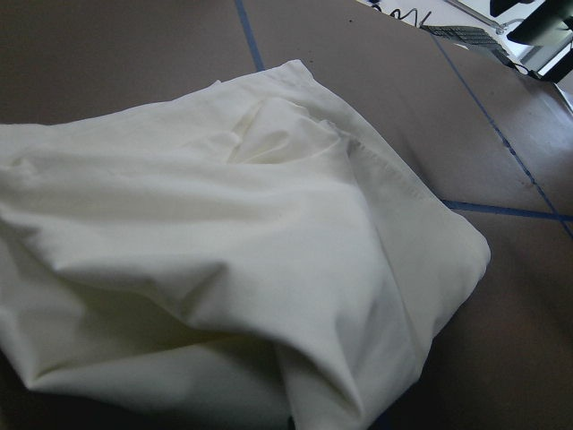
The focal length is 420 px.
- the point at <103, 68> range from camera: 31 cm
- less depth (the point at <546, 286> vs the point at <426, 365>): the point at <426, 365>
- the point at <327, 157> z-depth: 33 cm
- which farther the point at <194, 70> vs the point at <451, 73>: the point at <451, 73>
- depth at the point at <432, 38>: 75 cm
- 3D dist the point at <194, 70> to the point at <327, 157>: 14 cm
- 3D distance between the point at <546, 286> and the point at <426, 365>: 22 cm
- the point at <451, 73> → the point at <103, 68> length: 56 cm
